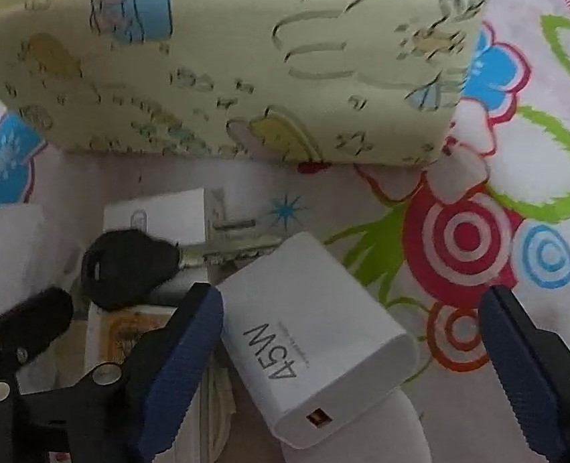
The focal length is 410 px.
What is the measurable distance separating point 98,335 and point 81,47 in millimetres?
95

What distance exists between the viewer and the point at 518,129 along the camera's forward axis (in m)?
0.167

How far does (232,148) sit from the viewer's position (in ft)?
0.547

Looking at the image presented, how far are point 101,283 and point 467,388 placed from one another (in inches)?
5.44

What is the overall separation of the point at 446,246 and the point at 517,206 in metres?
0.038

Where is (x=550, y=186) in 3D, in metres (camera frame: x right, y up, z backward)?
(0.117, 0.018, -0.155)

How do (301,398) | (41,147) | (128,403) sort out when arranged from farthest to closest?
1. (41,147)
2. (301,398)
3. (128,403)

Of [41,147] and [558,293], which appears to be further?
[41,147]

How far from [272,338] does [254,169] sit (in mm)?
86

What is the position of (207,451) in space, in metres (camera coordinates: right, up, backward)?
(-0.028, -0.074, -0.124)

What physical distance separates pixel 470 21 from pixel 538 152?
10.4 cm

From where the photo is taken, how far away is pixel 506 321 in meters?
0.091

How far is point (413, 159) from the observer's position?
0.154 meters

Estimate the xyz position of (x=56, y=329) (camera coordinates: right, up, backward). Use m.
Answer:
(-0.087, -0.039, -0.137)

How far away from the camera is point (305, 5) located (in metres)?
0.090

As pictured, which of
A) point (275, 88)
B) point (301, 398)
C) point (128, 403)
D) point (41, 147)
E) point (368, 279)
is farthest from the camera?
point (41, 147)

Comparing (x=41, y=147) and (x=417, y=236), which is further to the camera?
(x=41, y=147)

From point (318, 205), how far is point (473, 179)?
0.068 m

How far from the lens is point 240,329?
123 millimetres

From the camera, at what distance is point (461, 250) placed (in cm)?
15.4

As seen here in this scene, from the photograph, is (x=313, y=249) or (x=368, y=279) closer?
(x=313, y=249)

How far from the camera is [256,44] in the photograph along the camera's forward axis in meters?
0.106

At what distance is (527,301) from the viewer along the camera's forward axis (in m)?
0.142
